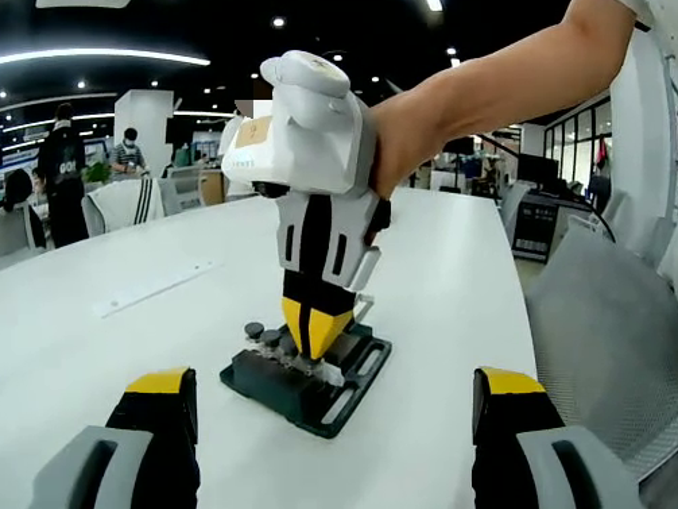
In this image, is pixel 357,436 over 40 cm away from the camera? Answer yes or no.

no

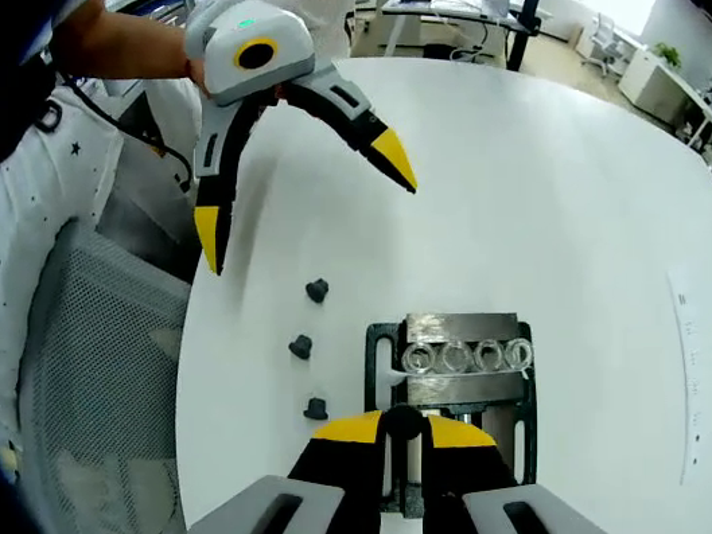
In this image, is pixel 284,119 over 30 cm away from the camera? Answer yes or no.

yes

